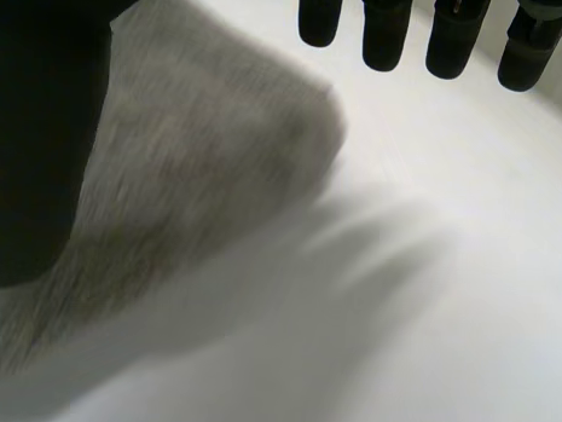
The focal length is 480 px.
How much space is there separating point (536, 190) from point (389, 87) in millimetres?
141

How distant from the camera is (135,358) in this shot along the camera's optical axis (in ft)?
0.57

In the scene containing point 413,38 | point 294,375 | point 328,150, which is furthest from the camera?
point 413,38

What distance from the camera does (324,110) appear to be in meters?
0.33

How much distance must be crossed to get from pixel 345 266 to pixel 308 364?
0.06 meters

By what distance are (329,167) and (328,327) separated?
0.11 meters

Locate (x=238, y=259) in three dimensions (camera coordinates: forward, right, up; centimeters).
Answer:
(21.6, -1.9, -2.2)

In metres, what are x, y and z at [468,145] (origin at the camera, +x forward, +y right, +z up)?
(0.367, 0.145, 0.050)

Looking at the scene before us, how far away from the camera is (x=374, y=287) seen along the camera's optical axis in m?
0.22

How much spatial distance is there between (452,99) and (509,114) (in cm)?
7.3

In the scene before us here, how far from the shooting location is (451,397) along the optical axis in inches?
7.37

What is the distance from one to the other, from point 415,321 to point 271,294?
0.07m

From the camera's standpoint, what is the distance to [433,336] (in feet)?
0.69

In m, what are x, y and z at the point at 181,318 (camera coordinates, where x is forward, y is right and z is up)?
(0.189, -0.039, -0.043)

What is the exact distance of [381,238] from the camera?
24.9 cm

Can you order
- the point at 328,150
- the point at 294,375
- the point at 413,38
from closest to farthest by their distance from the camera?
the point at 294,375 → the point at 328,150 → the point at 413,38

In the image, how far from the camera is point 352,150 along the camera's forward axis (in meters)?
0.30

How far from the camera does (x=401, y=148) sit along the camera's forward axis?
32.6 cm

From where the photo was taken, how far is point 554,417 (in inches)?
7.69

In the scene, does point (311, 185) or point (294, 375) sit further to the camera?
point (311, 185)

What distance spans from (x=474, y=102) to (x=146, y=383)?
39.4 cm

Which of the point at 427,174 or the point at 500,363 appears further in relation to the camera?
the point at 427,174

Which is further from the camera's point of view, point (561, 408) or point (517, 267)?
point (517, 267)
